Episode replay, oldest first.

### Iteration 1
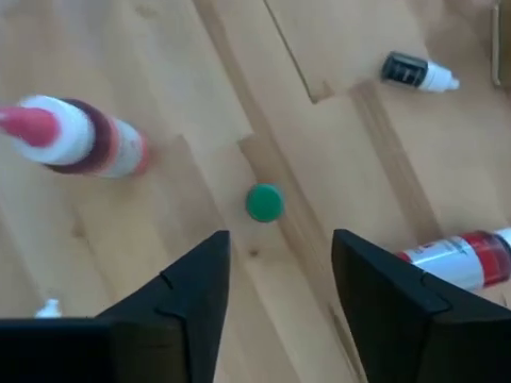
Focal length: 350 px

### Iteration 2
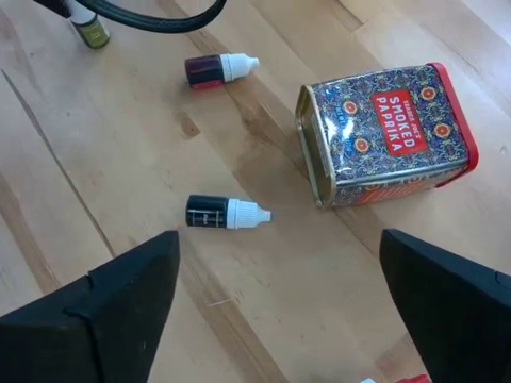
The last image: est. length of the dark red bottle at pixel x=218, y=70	4.8 centimeters

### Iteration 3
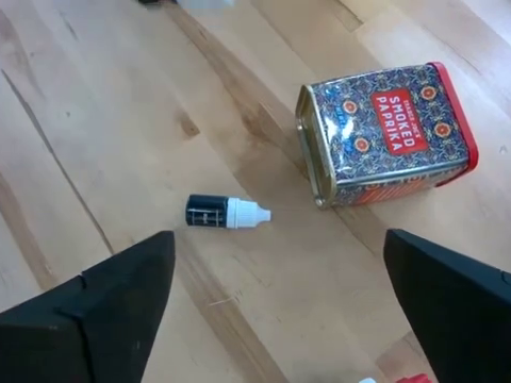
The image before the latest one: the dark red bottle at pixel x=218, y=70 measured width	1.8 centimeters
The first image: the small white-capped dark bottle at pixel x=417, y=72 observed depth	21.8 centimeters
